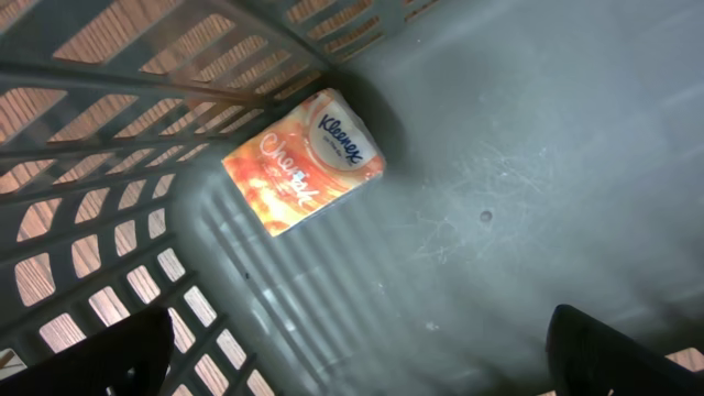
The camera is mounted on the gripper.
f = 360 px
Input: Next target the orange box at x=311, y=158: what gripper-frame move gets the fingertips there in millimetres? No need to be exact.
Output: Go 20 mm to the left, 11 mm up and 100 mm forward.
